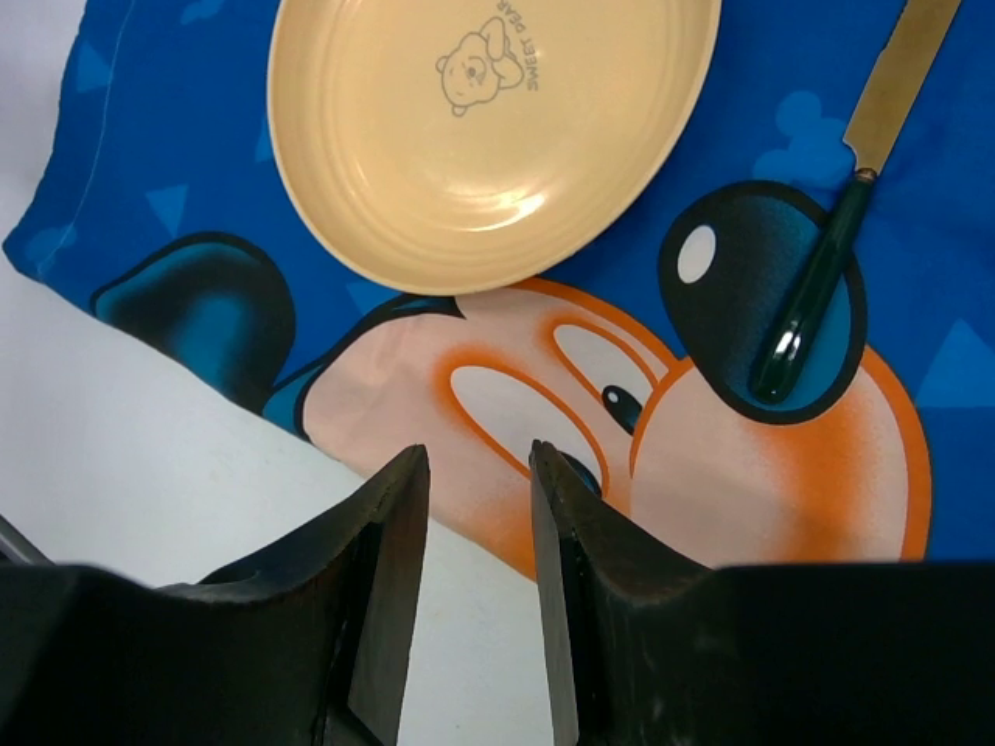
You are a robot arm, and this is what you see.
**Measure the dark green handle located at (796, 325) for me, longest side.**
8.5 cm

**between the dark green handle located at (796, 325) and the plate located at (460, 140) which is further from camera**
the plate

